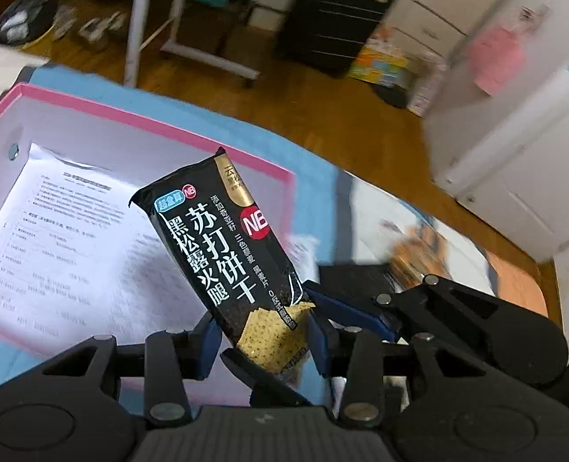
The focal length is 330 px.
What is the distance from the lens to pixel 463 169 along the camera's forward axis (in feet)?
4.12

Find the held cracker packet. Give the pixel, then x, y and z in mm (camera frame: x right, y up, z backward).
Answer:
(223, 253), at (-28, -11, -153)

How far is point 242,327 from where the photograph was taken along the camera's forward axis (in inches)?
5.68

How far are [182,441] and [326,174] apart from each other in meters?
0.44

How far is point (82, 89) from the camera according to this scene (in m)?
0.36

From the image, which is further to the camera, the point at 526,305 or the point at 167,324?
the point at 526,305

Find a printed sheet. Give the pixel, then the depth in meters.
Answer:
[50, 249], 0.268 meters

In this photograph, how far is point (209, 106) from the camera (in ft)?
3.44

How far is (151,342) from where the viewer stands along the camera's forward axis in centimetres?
9.0

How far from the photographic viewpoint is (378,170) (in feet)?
4.11

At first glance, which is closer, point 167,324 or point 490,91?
point 167,324

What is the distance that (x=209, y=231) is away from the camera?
0.15m

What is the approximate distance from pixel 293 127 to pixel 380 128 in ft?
1.55

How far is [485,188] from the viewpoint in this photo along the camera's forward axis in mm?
1280

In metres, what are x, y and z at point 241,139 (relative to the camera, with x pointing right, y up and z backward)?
(-0.057, 0.124, -0.435)

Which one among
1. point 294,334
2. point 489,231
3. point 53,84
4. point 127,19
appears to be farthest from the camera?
point 489,231

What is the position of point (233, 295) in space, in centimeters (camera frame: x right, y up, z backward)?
(-2.3, -3.0, -14.8)

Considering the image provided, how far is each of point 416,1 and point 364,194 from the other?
1.35m

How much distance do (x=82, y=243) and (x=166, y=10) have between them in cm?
136.0
